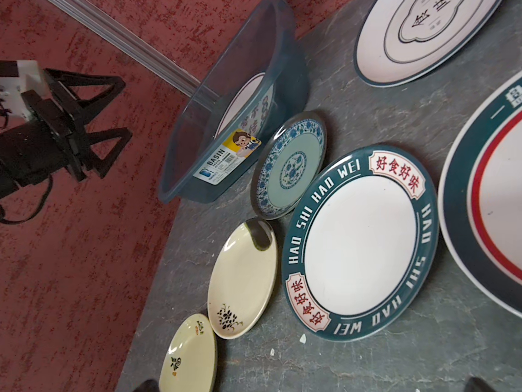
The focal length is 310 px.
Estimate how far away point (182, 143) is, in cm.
66.0
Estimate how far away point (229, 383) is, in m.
0.374
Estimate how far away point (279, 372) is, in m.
0.322
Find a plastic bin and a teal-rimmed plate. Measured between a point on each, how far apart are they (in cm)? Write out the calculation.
Plastic bin: at (252, 108), depth ~ 41.2 cm
Teal-rimmed plate: at (362, 234), depth ~ 29.9 cm
Difference across the image ~ 19.9 cm
Depth difference = 41.2 - 29.9 = 11.3 cm
Straight-line distance = sqrt(difference across the image**2 + depth difference**2) = sqrt(19.9**2 + 11.3**2) = 22.9 cm
